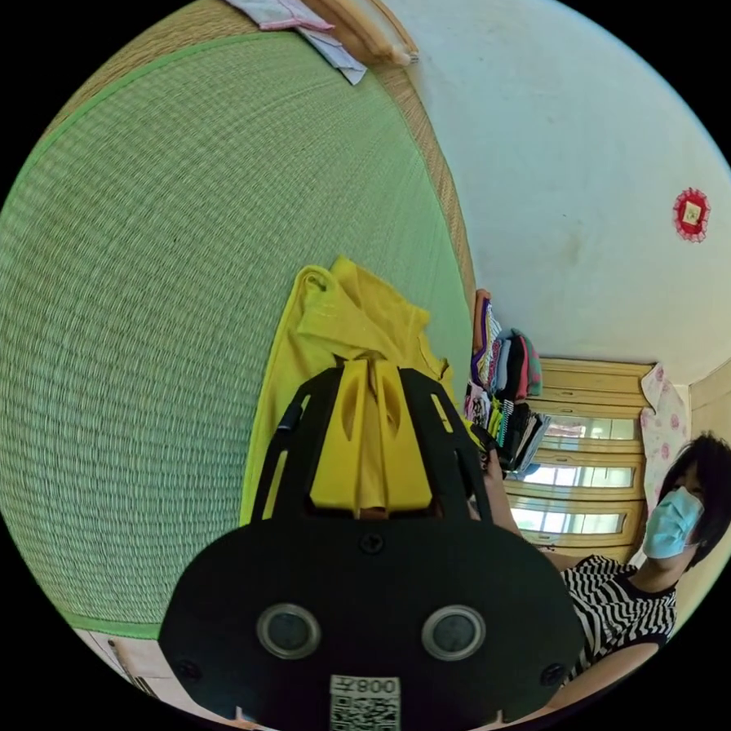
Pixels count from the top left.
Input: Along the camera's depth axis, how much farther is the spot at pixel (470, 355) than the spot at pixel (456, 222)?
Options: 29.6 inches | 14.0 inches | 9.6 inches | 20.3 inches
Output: 20.3 inches
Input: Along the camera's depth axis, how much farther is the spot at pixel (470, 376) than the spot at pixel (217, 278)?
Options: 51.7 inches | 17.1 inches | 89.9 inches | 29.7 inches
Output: 51.7 inches
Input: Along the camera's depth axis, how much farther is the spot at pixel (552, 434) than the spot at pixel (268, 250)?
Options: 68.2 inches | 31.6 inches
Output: 68.2 inches
